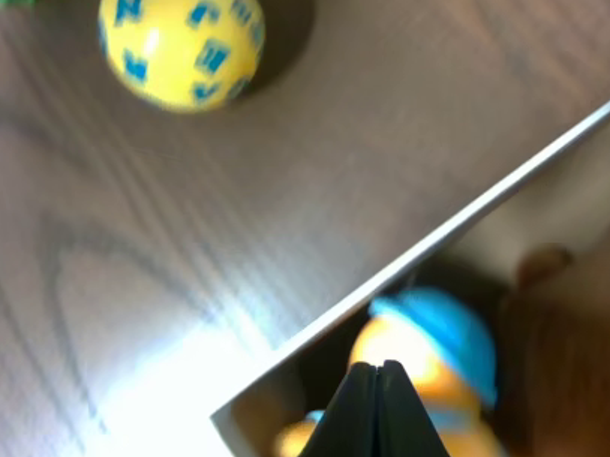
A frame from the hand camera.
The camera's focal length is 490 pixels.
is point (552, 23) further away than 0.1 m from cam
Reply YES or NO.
YES.
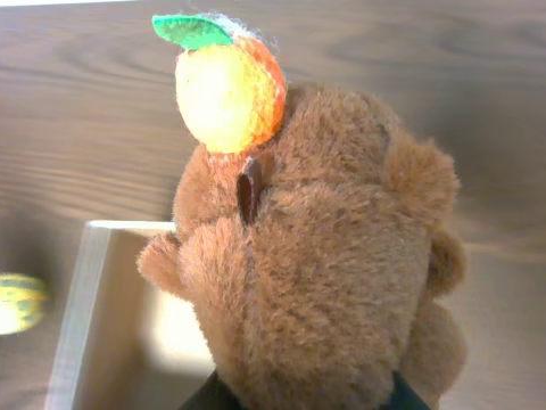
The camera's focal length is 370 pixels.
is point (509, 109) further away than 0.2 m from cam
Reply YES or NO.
YES.
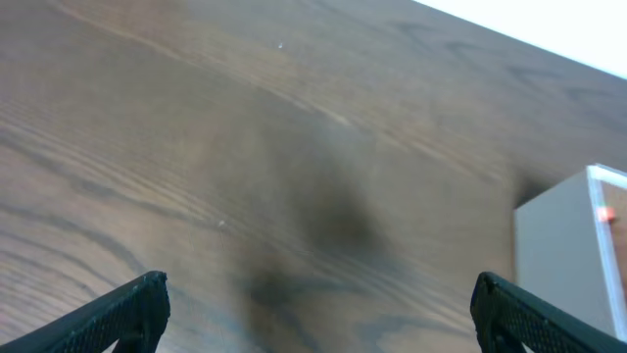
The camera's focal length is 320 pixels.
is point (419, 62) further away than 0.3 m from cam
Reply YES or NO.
YES.
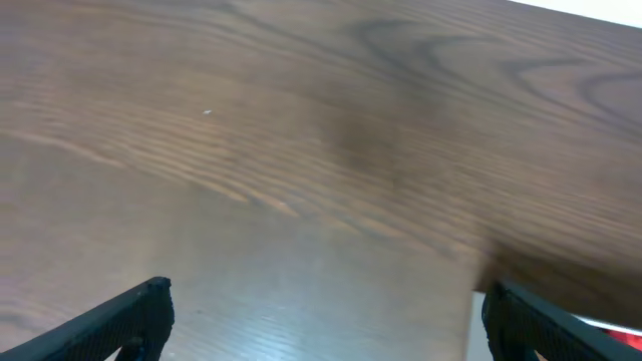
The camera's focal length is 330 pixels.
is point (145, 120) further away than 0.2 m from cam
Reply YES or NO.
YES.
